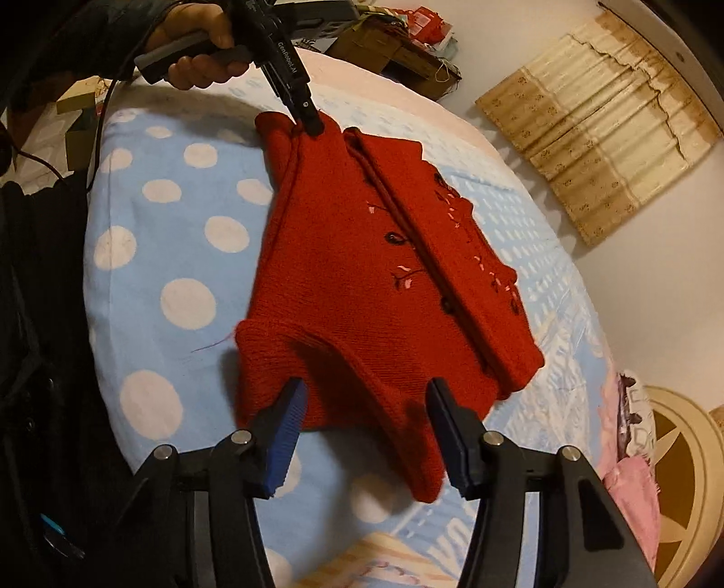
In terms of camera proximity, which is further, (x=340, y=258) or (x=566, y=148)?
(x=566, y=148)

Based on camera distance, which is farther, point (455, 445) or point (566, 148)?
point (566, 148)

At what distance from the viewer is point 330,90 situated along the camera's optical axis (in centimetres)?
41.6

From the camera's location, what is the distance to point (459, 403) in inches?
8.08

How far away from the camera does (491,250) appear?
434 mm

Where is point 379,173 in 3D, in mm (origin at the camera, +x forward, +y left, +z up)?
(298, -18, 164)

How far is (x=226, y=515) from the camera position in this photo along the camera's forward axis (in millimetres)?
44

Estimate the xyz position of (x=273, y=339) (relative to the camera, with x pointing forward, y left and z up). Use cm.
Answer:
(12.3, 4.2, -1.3)

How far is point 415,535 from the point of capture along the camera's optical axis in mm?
126

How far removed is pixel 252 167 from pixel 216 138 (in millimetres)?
55

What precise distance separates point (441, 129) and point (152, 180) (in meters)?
0.835

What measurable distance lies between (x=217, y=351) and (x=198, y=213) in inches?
3.75

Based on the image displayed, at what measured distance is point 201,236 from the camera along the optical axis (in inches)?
5.66

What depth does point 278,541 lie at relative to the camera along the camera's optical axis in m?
0.090

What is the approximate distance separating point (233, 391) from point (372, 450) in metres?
0.080

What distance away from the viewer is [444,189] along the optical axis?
17.37 inches

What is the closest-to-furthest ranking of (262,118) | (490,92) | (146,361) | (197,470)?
(197,470) < (146,361) < (262,118) < (490,92)

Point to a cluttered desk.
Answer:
(398, 49)
